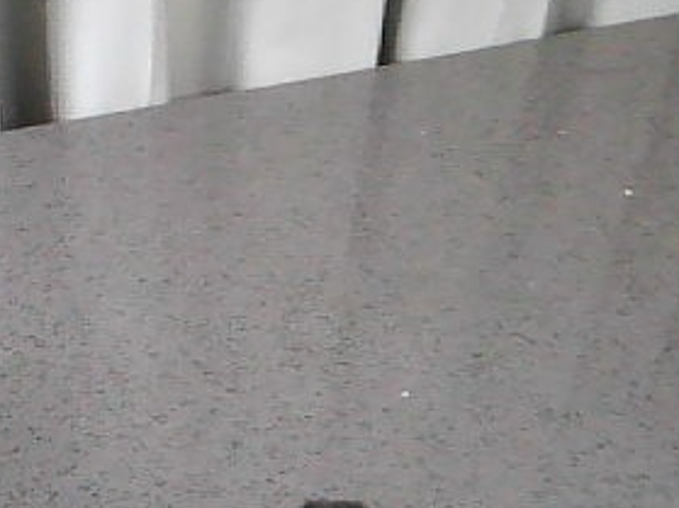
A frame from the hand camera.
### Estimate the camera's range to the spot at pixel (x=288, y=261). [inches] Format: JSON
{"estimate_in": 27.7}

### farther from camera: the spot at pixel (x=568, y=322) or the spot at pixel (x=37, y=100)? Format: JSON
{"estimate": "spot at pixel (x=37, y=100)"}

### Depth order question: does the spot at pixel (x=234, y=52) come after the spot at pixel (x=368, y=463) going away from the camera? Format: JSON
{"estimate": true}

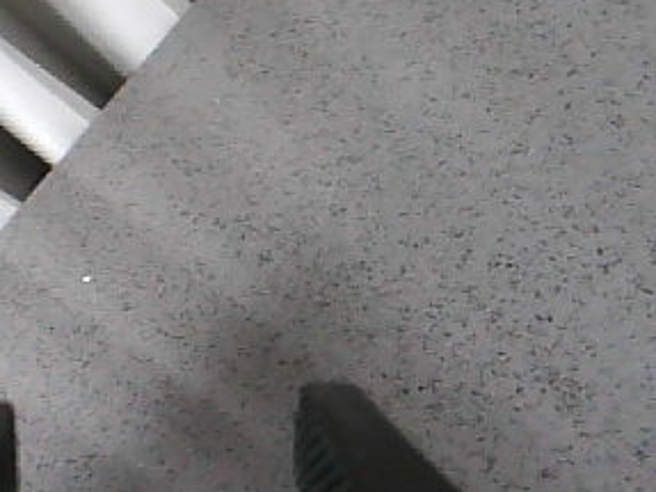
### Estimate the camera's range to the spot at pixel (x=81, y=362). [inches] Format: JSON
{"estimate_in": 24.0}

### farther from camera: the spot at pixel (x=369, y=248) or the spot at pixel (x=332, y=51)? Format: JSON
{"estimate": "spot at pixel (x=332, y=51)"}

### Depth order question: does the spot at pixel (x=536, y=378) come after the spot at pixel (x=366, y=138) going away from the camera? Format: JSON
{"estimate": false}

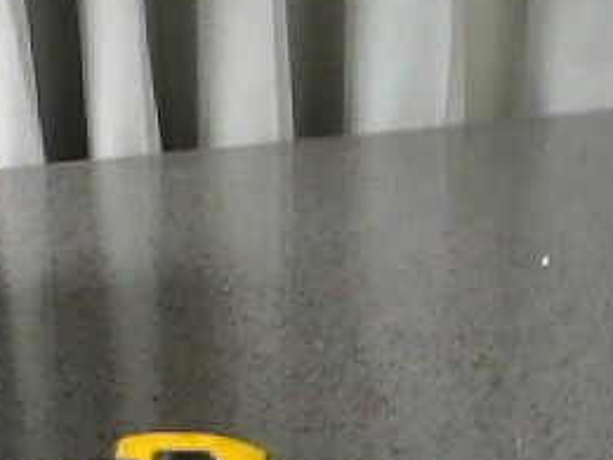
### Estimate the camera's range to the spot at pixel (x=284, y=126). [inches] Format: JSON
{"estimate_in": 31.4}

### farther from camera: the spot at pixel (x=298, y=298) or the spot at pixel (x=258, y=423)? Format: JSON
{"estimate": "spot at pixel (x=298, y=298)"}

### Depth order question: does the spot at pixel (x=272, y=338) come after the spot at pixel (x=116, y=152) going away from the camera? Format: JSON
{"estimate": false}

